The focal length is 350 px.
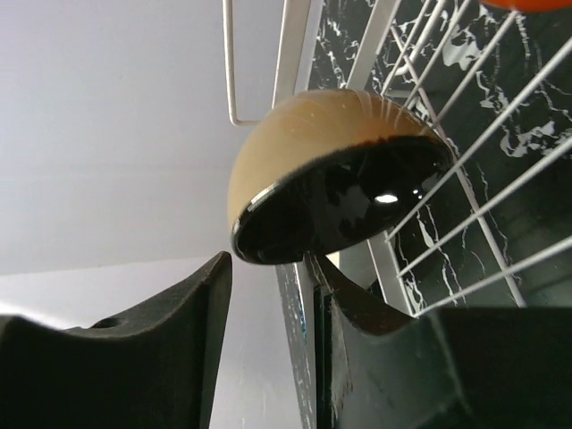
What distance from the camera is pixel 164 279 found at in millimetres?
1015

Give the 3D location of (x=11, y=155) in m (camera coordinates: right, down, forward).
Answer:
(-0.494, -0.113, 0.624)

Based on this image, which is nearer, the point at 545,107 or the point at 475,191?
the point at 545,107

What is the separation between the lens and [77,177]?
0.697 metres

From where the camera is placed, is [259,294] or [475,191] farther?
[259,294]

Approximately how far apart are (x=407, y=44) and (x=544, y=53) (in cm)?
12.0

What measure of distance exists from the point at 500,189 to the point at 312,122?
11.9cm

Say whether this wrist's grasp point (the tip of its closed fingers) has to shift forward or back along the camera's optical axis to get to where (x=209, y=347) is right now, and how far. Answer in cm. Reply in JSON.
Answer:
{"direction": "back", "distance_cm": 4.9}

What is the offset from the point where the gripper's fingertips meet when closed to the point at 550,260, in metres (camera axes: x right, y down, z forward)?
(0.134, 0.004, 0.017)

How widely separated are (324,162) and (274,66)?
1.507ft

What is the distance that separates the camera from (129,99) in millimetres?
563

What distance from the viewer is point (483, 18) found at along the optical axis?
19.4 cm

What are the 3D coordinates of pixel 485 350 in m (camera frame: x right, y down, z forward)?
(0.018, 0.012, 0.032)

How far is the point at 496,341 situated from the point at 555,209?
167mm

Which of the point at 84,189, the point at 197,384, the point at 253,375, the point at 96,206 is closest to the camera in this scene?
the point at 197,384

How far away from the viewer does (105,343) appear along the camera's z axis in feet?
0.143

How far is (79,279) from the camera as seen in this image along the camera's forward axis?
0.992 metres

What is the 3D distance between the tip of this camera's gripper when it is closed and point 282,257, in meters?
0.069

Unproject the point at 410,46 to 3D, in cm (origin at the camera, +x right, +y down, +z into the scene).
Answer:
(9.5, -13.2, 26.8)

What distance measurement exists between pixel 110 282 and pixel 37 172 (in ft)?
1.394

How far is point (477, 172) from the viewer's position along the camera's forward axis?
0.683ft

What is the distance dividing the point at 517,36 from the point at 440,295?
6.62 inches

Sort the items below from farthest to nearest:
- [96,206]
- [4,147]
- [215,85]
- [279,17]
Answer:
[96,206] → [4,147] → [215,85] → [279,17]

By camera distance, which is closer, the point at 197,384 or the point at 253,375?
the point at 197,384

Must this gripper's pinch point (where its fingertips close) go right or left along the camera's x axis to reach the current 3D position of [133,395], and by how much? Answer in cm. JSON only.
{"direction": "left", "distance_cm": 1.6}

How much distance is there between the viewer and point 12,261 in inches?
36.61

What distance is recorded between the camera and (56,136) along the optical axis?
605mm
